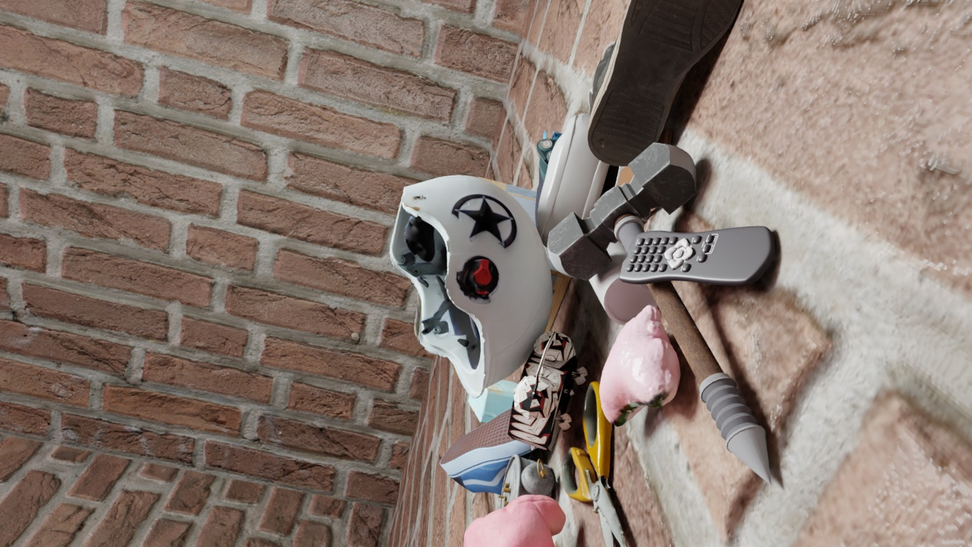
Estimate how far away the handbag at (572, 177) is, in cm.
93.3
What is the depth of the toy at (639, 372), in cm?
57.7
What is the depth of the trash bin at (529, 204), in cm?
110.1
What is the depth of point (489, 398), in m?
1.06
